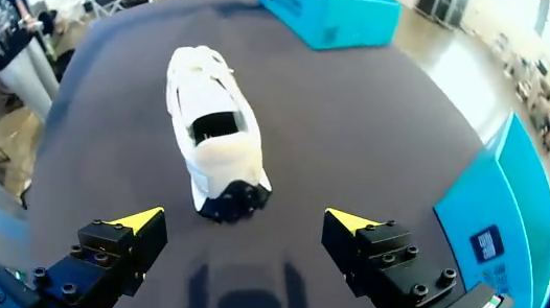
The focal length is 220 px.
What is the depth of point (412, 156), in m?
0.297
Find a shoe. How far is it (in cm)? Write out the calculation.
Pixel: (215, 126)
Edge pixels: (178, 142), (255, 121)
Size in pixels = √((255 − 178)² + (142 − 121)²) = 80 px
Real size ≈ 8.3 cm
Distance from the camera = focal length × real size ÷ size in pixels = 220 × 8.3 ÷ 80 = 22.8 cm
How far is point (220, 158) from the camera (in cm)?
17.2
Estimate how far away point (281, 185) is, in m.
0.275
